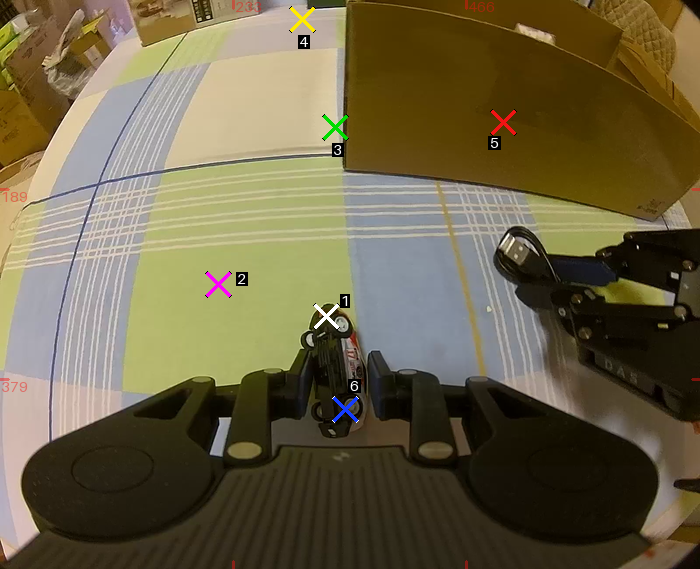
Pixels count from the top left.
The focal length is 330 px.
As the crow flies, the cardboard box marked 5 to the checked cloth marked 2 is 20.1 cm.
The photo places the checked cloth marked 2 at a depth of 19.1 cm.
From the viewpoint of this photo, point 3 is 24.6 cm away.
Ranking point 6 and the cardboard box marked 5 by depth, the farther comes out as the cardboard box marked 5.
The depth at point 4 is 33.6 cm.
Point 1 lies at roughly 15.2 cm from the camera.
